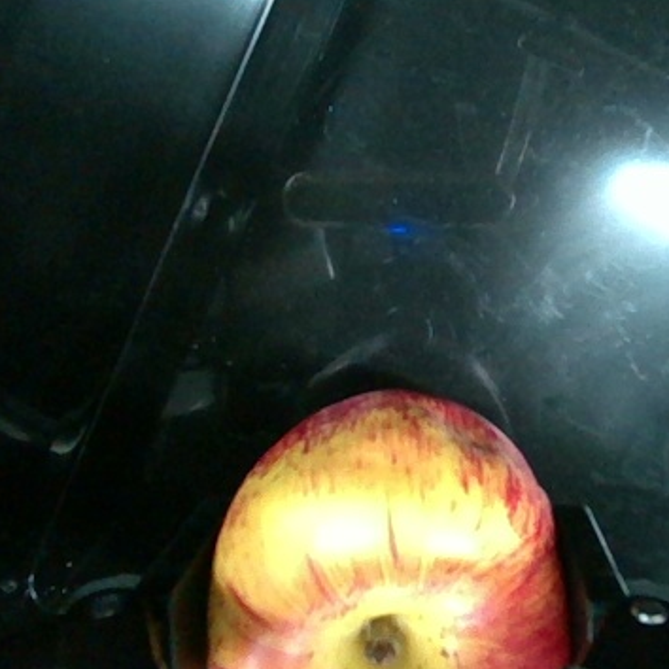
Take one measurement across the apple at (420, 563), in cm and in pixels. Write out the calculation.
Real span ~ 5.9 cm
Opposite edges: (214, 563), (558, 563)
Apparent span = 558 - 214 = 344 px
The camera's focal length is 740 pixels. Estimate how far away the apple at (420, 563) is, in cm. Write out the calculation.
Depth = focal length * real span / apparent span = 740 * 5.9 / 344 = 12.7 cm
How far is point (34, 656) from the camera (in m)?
0.10
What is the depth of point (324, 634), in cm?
11.8
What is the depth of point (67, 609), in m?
0.12
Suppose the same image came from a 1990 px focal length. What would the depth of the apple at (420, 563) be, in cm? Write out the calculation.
Depth = focal length * real span / apparent span = 1990 * 5.9 / 344 = 34.1 cm
